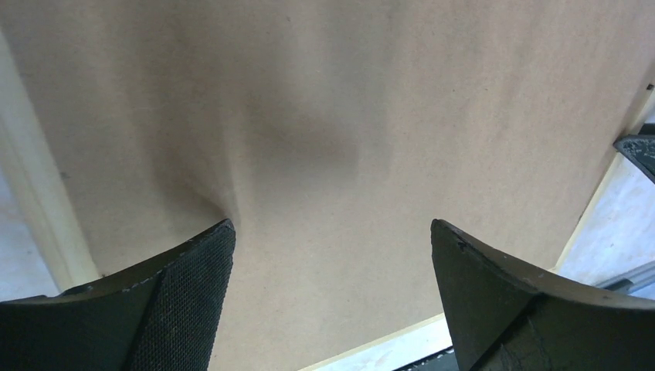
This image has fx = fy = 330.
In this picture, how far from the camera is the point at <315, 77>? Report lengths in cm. Approximately 14.3cm.
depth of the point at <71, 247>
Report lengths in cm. Approximately 14.7cm.
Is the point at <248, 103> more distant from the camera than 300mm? No.
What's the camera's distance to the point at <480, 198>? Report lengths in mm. Approximately 237mm.
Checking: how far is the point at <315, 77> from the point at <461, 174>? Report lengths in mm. Approximately 122mm.
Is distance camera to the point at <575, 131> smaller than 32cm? Yes.
